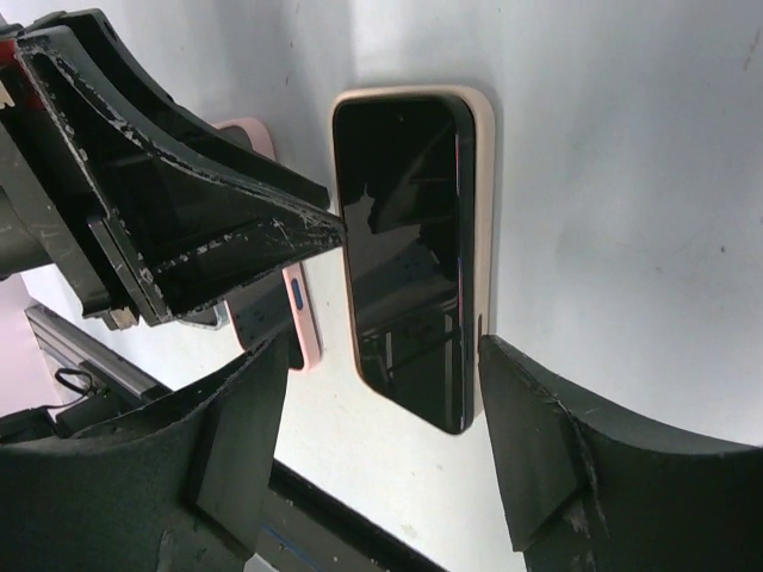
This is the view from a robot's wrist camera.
If the camera had to face the pink case near (x=258, y=134) squarely, which way would it rotate, left or right?
left
Turn this picture through a half turn: is the pink case near (x=258, y=134) then on the right or left of it?
right
